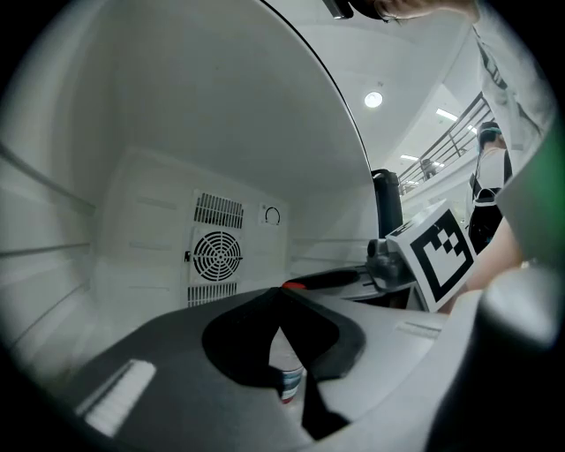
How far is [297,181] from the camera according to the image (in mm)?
237

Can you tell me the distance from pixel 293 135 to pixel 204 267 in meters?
0.21

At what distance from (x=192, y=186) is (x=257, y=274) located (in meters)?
0.20

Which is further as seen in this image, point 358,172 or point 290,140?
point 358,172

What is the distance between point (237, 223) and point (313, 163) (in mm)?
165

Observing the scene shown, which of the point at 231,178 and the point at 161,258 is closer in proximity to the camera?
the point at 161,258

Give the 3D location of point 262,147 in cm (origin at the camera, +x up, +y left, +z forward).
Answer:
(9.3, 1.9, 15.4)

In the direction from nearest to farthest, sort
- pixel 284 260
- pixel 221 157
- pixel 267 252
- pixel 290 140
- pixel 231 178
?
1. pixel 290 140
2. pixel 221 157
3. pixel 231 178
4. pixel 267 252
5. pixel 284 260

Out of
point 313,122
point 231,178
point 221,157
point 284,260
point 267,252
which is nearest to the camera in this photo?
point 313,122

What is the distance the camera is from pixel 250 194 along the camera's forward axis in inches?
10.32

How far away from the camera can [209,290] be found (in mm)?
186

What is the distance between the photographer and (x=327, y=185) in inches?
9.65

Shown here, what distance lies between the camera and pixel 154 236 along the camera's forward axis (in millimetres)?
139

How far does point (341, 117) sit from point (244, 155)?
0.419 feet

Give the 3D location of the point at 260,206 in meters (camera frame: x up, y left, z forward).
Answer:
(0.033, 0.037, 0.282)

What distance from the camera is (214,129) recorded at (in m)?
0.12

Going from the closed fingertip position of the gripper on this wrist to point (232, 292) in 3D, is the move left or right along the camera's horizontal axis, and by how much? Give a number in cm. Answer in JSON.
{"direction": "left", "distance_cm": 9.0}

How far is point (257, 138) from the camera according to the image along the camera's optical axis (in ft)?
0.45

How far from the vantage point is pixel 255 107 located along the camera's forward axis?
0.10 meters

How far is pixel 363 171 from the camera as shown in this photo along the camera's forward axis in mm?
186

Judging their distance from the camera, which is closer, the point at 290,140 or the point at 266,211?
the point at 290,140

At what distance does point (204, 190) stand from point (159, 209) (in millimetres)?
75

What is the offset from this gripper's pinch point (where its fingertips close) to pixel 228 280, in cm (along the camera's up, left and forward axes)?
(-4.9, 9.4, 10.0)

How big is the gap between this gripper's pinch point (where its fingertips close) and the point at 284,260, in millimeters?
218

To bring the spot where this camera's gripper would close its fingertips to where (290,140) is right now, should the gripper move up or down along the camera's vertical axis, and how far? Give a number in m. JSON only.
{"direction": "up", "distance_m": 0.148}

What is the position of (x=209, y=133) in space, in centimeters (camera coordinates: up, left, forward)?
(10.1, 7.8, 12.6)

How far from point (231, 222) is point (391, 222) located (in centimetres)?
29.7
